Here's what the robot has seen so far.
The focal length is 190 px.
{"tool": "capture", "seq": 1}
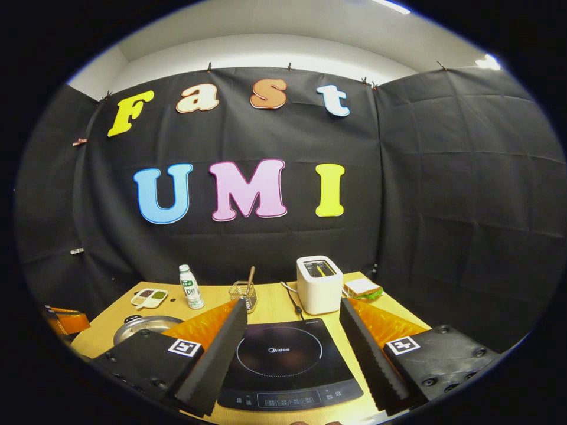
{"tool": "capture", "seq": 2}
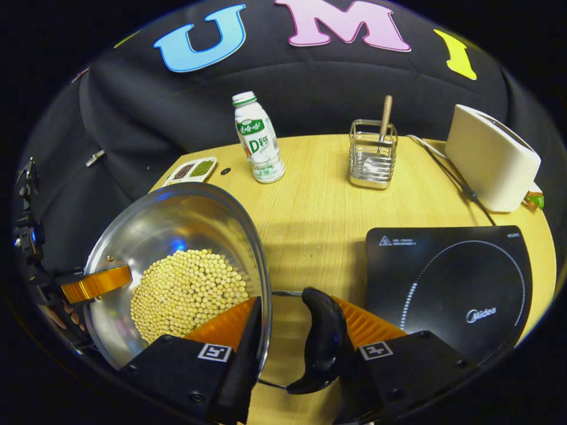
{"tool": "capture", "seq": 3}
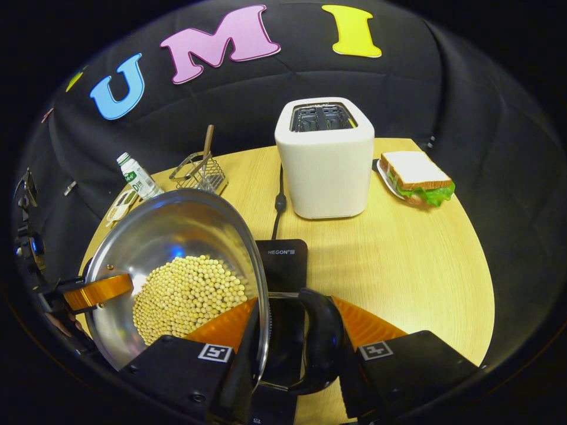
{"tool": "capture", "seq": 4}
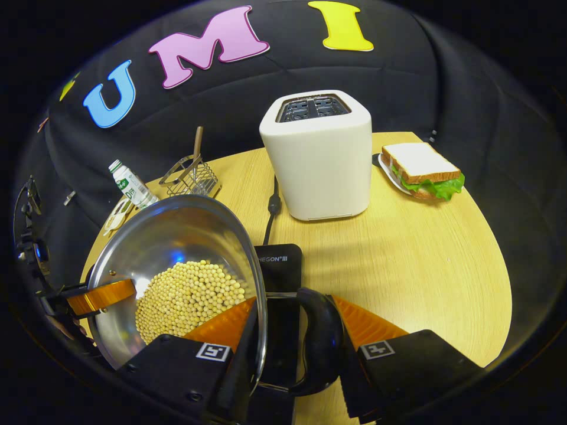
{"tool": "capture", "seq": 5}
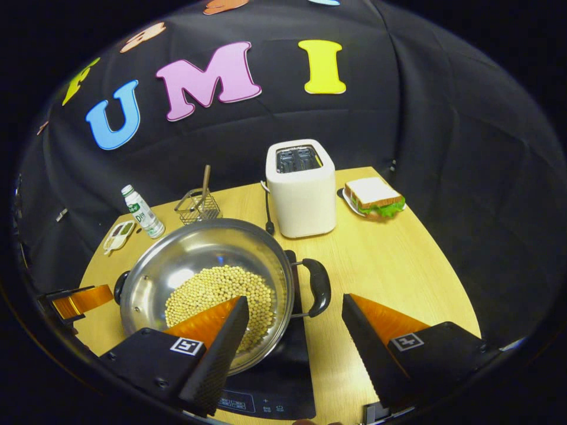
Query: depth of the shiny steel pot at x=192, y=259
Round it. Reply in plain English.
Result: Roughly 30 cm.
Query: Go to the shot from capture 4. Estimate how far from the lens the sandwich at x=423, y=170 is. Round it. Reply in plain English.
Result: Roughly 21 cm.
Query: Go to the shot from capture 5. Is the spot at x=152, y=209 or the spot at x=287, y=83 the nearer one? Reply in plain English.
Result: The spot at x=287, y=83 is nearer.
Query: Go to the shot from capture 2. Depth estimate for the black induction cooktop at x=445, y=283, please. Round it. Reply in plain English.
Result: I'd estimate 12 cm.
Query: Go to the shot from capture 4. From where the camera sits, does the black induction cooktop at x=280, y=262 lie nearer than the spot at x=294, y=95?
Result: Yes.
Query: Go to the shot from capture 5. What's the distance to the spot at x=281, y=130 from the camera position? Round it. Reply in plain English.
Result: Looks like 66 cm.
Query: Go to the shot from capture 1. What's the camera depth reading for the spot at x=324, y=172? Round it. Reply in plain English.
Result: I'd estimate 98 cm.
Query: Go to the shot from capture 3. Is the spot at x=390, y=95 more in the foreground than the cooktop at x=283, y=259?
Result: No.
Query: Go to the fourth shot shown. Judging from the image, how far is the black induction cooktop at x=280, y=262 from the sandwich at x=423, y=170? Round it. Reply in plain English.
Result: roughly 24 cm
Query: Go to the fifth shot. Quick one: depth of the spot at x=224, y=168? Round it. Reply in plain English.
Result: The camera is 74 cm from the spot at x=224, y=168.
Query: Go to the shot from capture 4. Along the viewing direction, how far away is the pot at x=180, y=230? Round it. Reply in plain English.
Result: Estimated at 21 cm.
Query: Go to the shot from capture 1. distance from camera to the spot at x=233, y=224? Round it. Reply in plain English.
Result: Depth: 92 cm.
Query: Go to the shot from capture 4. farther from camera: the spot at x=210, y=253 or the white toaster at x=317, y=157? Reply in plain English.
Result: The spot at x=210, y=253 is farther.
